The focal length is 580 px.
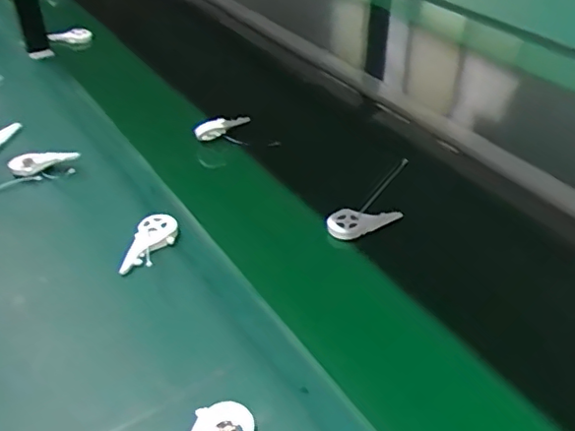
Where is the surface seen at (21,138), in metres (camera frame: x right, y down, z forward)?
(-0.411, -0.119, 0.896)

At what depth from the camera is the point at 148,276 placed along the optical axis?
66.0 cm

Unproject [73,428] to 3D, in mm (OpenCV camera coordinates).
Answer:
(-191, 191, 519)

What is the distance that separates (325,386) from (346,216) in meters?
0.237

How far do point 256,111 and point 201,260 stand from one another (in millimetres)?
712

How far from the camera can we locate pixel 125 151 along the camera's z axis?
3.920 ft

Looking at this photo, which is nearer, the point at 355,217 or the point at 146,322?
the point at 146,322

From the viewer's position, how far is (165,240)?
691 mm

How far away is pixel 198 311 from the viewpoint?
61.1cm

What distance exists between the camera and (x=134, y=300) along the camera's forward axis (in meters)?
0.639

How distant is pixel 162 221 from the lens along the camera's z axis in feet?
2.314

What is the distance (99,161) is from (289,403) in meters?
0.504

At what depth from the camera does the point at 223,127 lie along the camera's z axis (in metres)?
0.865

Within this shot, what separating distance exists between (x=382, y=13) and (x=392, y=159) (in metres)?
0.380

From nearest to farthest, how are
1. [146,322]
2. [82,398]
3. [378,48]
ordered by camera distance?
[82,398] < [146,322] < [378,48]

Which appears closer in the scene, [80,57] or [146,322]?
[146,322]

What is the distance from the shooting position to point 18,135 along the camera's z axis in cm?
90.4

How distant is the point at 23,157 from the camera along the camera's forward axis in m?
0.846

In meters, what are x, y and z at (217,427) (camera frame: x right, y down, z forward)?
(-0.060, 0.180, 0.492)

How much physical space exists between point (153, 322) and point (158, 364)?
0.061 meters

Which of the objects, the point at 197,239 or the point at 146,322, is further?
the point at 197,239

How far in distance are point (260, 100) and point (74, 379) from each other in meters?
0.819

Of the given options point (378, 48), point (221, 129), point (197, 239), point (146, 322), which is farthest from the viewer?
point (378, 48)
